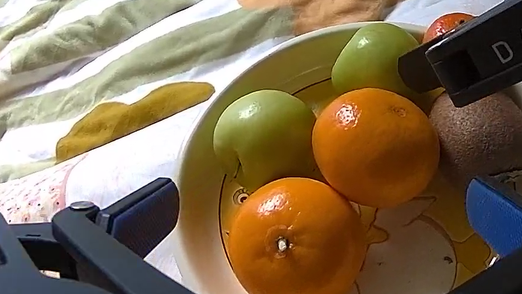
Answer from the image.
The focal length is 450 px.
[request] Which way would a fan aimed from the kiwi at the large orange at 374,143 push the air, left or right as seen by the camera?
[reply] Left.
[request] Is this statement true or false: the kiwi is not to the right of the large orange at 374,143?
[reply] False.
